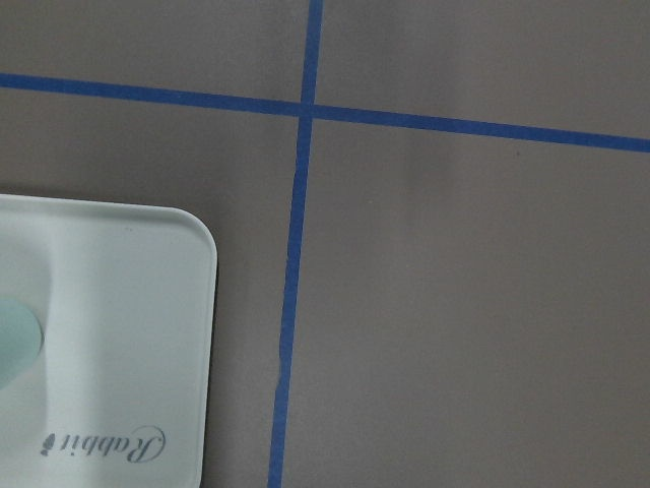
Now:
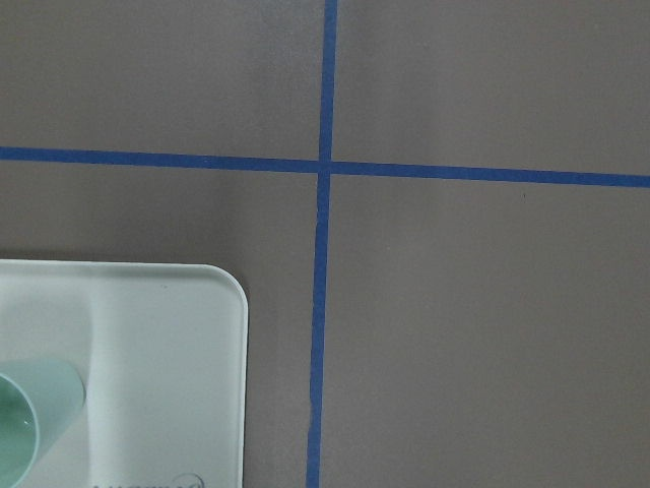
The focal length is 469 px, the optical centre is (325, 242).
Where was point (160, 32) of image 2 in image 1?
out of view
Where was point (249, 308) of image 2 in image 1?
[218, 257]
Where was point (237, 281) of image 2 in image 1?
[206, 227]
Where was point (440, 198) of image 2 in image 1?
[429, 151]
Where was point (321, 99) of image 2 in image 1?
[307, 35]
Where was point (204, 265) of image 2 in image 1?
[172, 209]
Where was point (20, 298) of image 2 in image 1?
out of view
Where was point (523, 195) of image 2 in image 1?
[519, 153]
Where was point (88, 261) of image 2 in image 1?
[50, 199]
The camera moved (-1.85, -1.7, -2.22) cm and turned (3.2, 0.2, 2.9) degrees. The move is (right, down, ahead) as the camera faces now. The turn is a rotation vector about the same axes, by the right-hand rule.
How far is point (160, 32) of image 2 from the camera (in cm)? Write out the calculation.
Same point in image 1: out of view, so can't triangulate
Depth by eye ~ 36.6 cm
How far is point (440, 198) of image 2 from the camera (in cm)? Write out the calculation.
Same point in image 1: (429, 151)
Lens distortion: small
Corrected for the turn = (429, 151) rotated by (-3.2, -0.2, -2.9) degrees = (422, 173)
Shift in y = 173 - 198 = -25 px
Pixels from centre = 173 - 242 = -69 px
Depth = (focal length * move down - pixels from centre * move ahead) / shift = (469 * (-1.7) - (-69) * (-2.22)) / (-25) = (-797.3 - 153.18) / (-25) = -950.48 / (-25) = 38.0 cm
